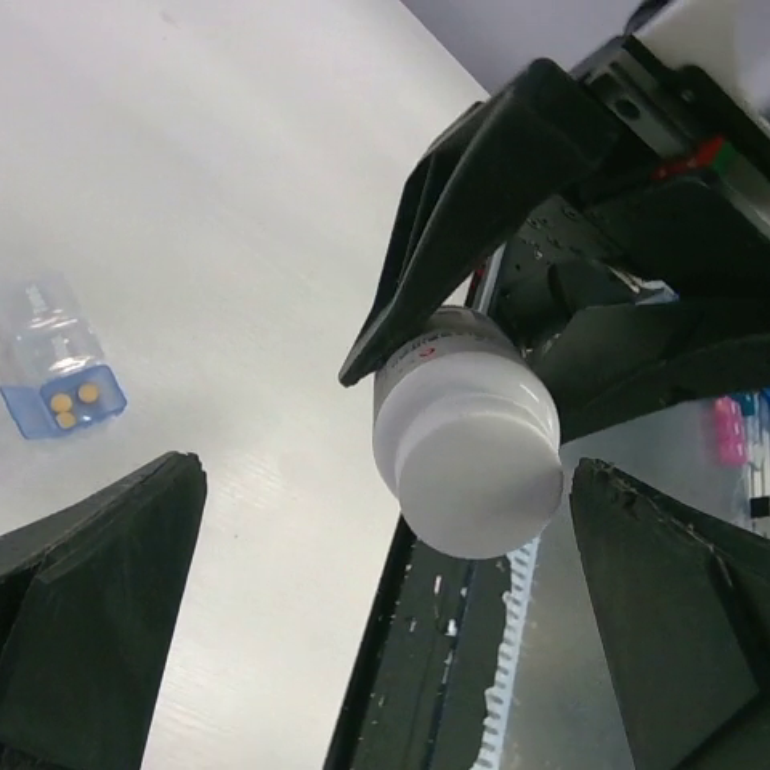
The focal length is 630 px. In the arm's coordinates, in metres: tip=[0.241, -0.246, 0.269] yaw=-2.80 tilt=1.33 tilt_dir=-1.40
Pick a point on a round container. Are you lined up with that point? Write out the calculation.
Round container: at (464, 416)
Going straight down, the gripper lands at: (385, 465)
Offset right in the picture ≈ 0.007 m
Offset up in the picture ≈ 0.007 m
Picture right, in the arm's axes = (cos(yaw), sin(yaw)) = (cos(-2.80), sin(-2.80)) = (-0.942, -0.335)
Picture up, in the arm's axes = (-sin(yaw), cos(yaw)) = (0.335, -0.942)
Move = offset right · picture right + offset up · picture up = 0.007 · (-0.942, -0.335) + 0.007 · (0.335, -0.942) = (-0.004, -0.009) m
Target = tip + move = (0.241, -0.246) + (-0.004, -0.009) = (0.237, -0.255) m
Distance to move = √((-0.004)² + (-0.009)²) = 0.010 m
Lined up (within 0.02 m)? 0.010 < 0.02, so yes
